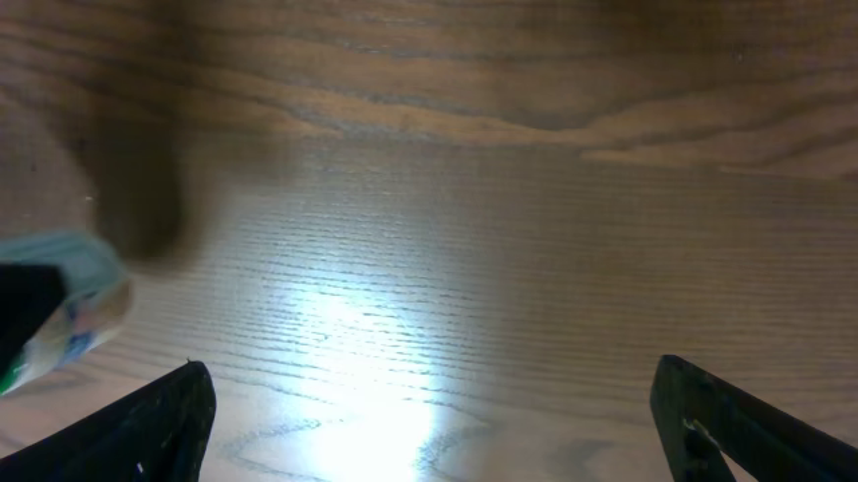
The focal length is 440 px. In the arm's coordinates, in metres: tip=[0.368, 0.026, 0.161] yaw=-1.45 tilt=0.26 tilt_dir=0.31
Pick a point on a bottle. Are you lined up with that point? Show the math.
Bottle: pixel (85, 322)
Spot straight below the gripper: (440, 248)
Gap right in the image ≈ -0.167 m
Gap up in the image ≈ -0.025 m
Image right, in the arm's axes = (cos(yaw), sin(yaw)) = (cos(-1.45), sin(-1.45)) = (0.121, -0.993)
Image up, in the arm's axes = (-sin(yaw), cos(yaw)) = (0.993, 0.121)
Move = gap right × image right + gap up × image up = -0.167 × (0.121, -0.993) + (-0.025) × (0.993, 0.121) = (-0.045, 0.163) m
New position = tip + move = (0.368, 0.026) + (-0.045, 0.163) = (0.323, 0.189) m
Length of the move = √((-0.045)² + 0.163²) = 0.169 m
Lined up (within 0.02 m)? 0.169 ≥ 0.02, so no
